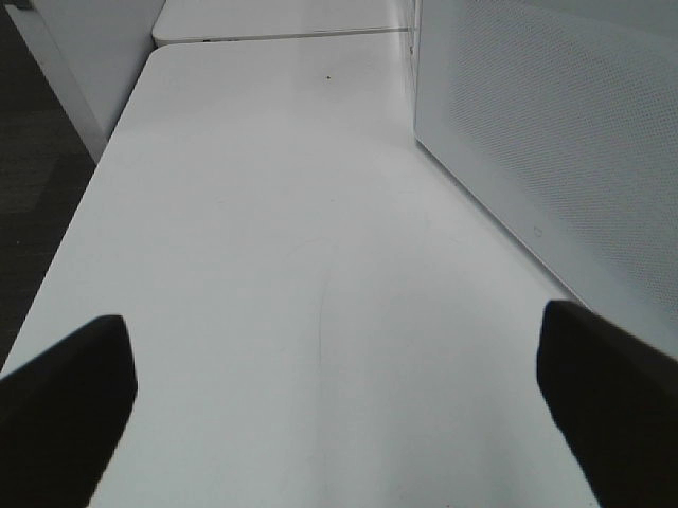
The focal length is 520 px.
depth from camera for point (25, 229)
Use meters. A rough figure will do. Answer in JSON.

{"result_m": 1.45}

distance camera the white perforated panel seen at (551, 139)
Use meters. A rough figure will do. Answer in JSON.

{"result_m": 0.35}

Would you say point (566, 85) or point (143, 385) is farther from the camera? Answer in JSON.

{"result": "point (143, 385)"}

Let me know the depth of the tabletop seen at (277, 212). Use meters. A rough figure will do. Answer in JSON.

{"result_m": 0.49}

